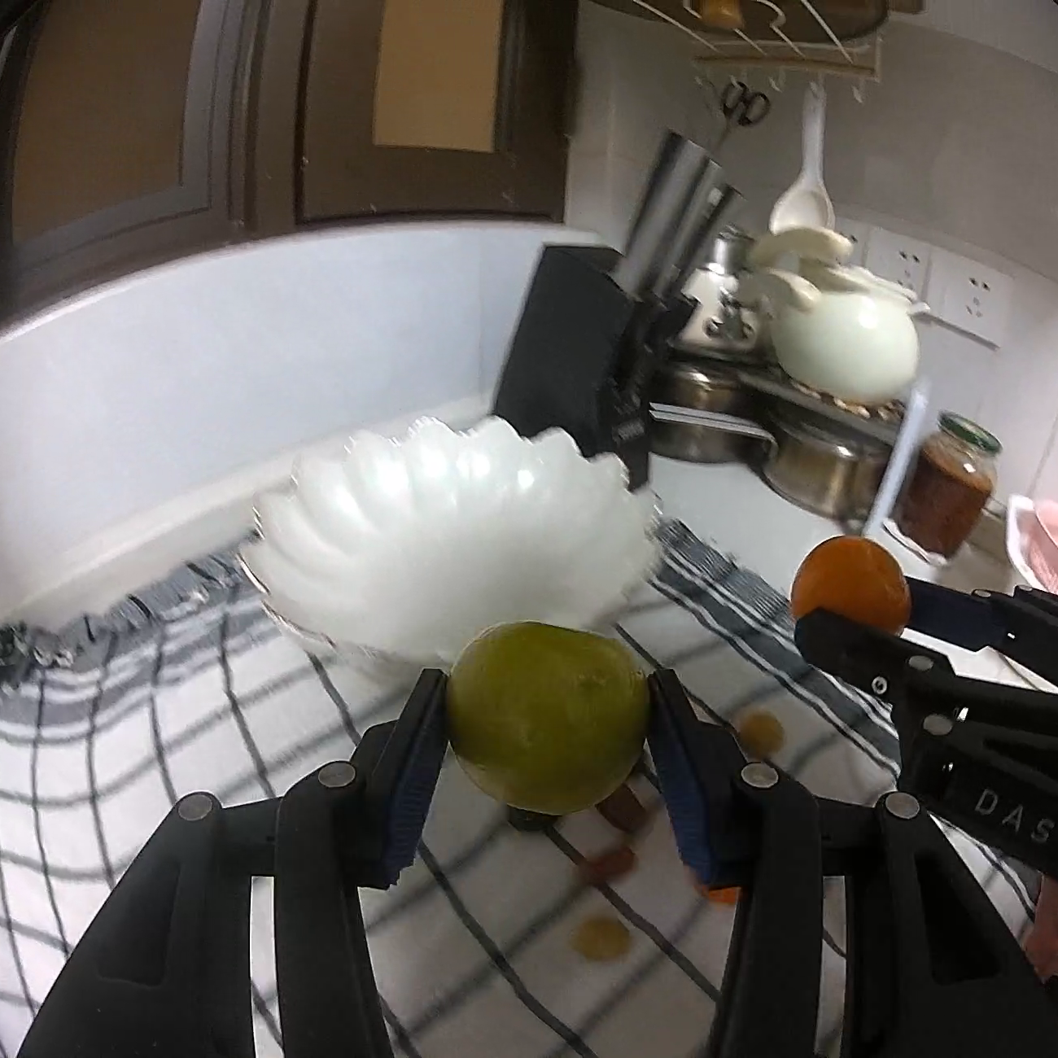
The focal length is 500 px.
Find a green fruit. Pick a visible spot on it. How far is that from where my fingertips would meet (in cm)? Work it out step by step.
Where the fingertips would meet: pixel (545, 684), depth ≈ 13.1 cm
Green fruit: pixel (545, 706), depth ≈ 9.3 cm
Ahead = object depth − fingertip depth = 9.3 − 13.1 = -3.8 cm
Right of the fingertips ≈ 0.0 cm
Down from the fingertips ≈ -0.5 cm
Distance = √(ahead² + right² + down²) = √((-3.8)² + 0.0² + (-0.5)²) = 3.8 cm
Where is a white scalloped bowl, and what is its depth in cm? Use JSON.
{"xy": [432, 538], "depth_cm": 39.9}
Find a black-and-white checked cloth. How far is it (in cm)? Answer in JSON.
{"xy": [184, 692], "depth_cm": 25.9}
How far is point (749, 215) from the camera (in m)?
0.447
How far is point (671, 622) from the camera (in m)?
0.344
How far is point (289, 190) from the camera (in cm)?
32.5
